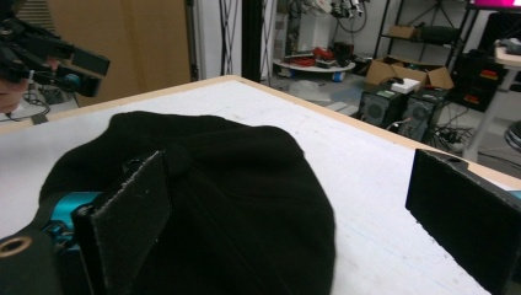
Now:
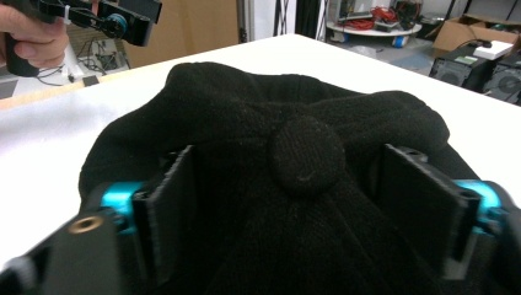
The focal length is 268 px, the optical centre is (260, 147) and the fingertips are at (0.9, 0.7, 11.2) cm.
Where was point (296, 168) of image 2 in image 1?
[166, 167]
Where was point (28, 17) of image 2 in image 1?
out of view
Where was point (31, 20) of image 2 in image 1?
[0, 80]
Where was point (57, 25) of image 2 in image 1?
[21, 83]
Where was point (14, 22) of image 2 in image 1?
out of view
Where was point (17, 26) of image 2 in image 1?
out of view
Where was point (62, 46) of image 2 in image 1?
[19, 93]
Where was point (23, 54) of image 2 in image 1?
out of view
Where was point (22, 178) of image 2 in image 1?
out of view
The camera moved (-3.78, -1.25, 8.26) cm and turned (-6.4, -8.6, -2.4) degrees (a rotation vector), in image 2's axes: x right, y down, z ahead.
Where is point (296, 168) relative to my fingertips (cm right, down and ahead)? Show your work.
In image 1: (166, 167)
Lens distortion: small
With the camera's turn undone = (166, 167) rotated by (6.4, 8.6, 2.4) degrees = (209, 134)
Shift in x = 209 − 296 = -87 px
Pixels from centre = 209 − 260 = -51 px
Depth = (focal length × move right − pixels from centre × move ahead) / shift = (268 × (-3.78) − (-51) × 8.26) / (-87) = (-1013.04 − (-421.26)) / (-87) = -591.78 / (-87) = 6.8 cm
Right of the camera = (x − centre x) × depth / focal length = (296 − 260) × 6.8 / 268 = 0.9 cm
Down from the camera = (y − centre y) × depth / focal length = (168 − 147) × 6.8 / 268 = 0.5 cm
Offset = (right, down, depth) − fingertips = (0.9, 0.5, 6.8) − (0.9, 0.7, 11.2) = (0.0, -0.2, -4.4) cm
Is that point where the fingertips would close? maybe
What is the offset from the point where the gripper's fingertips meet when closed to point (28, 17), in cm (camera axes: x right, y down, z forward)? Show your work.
In image 1: out of view, so can't triangulate
Estimated depth ≈ 21.0 cm
Right of the camera = (x − centre x) × depth / focal length = (28 − 260) × 21.0 / 268 = -18.2 cm
Down from the camera = (y − centre y) × depth / focal length = (17 − 147) × 21.0 / 268 = -10.2 cm
Offset = (right, down, depth) − fingertips = (-18.2, -10.2, 21.0) − (0.9, 0.7, 11.2) = (-19.1, -10.9, 9.8) cm
Is that point where the fingertips would close? no
